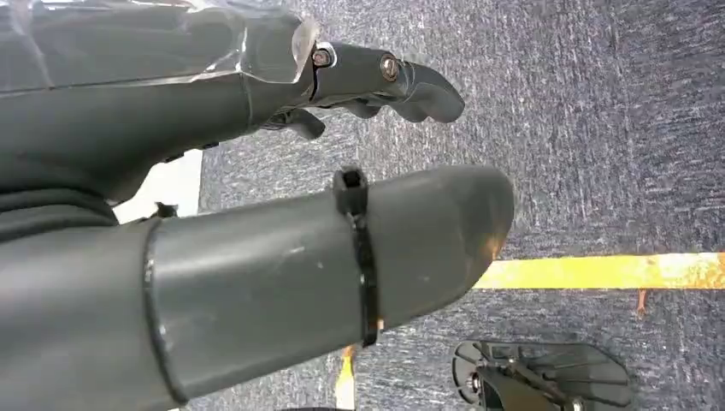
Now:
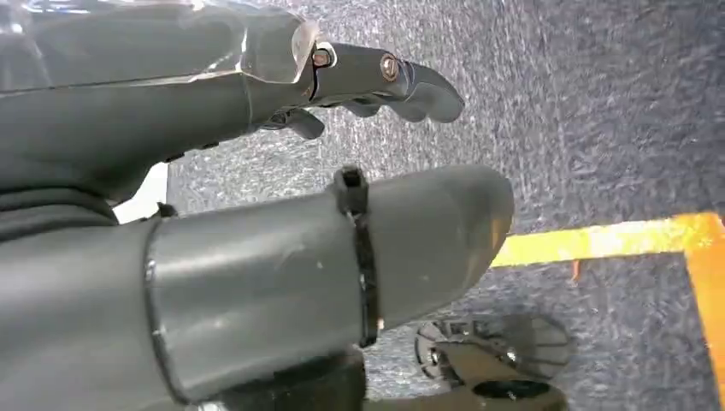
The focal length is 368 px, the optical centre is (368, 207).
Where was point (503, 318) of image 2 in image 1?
[553, 346]
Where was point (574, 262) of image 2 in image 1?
[641, 291]
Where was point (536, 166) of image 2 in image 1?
[599, 181]
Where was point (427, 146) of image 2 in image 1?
[475, 153]
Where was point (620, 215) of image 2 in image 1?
[700, 243]
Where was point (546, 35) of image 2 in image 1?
[619, 33]
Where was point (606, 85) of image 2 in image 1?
[690, 92]
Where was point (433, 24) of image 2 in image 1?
[485, 19]
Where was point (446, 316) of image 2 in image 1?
[487, 337]
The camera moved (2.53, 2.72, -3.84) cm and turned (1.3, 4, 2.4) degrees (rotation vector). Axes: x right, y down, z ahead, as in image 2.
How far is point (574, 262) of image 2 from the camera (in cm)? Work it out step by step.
Same point in image 1: (641, 291)
Lens distortion: small
Without the rotation = (641, 291) rotated by (-1.3, -4, -2.4) degrees = (608, 285)
Shift in x = 608 - 574 = 34 px
Pixels from centre = 608 - 368 = 240 px
Depth = (focal length × move right - pixels from centre × move ahead) / shift = (368 × 2.53 - 240 × (-3.84)) / 34 = (931.04 - (-921.6)) / 34 = 1852.64 / 34 = 54.5 cm
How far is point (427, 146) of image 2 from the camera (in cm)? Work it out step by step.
Same point in image 1: (475, 153)
Lens distortion: small
Without the rotation = (475, 153) rotated by (-1.3, -4, -2.4) degrees = (445, 159)
Shift in x = 445 - 427 = 18 px
Pixels from centre = 445 - 368 = 77 px
Depth = (focal length × move right - pixels from centre × move ahead) / shift = (368 × 2.53 - 77 × (-3.84)) / 18 = (931.04 - (-295.68)) / 18 = 1226.72 / 18 = 68.2 cm
